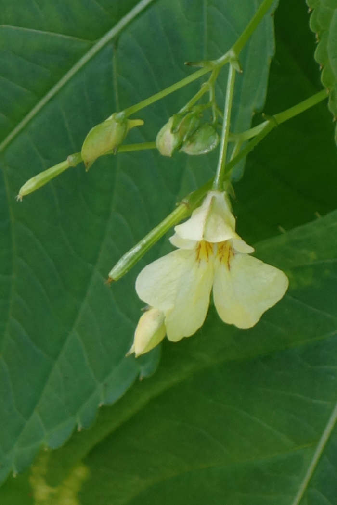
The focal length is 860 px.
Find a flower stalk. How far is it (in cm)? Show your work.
Location: (225, 129)
Opposite edges: (217, 190), (233, 64)
Apparent size = sqrt((233 - 217)^2 + (190 - 64)^2) = 127 px
Physical size ≈ 1.0 cm
Depth = focal length * physical size / apparent size = 860 * 1.0 / 127 = 6.8 cm
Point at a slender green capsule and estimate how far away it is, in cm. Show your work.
Location: (157, 233)
Opposite edges: (108, 281), (212, 181)
Apparent size = sqrt((212 - 108)^2 + (281 - 181)^2) = 144 px
Physical size ≈ 1.1 cm
Depth = focal length * physical size / apparent size = 860 * 1.1 / 144 = 6.6 cm
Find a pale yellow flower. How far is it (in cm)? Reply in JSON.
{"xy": [206, 271], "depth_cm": 7.1}
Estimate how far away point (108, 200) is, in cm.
8.5
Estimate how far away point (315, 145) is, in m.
0.090
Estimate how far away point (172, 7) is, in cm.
8.1
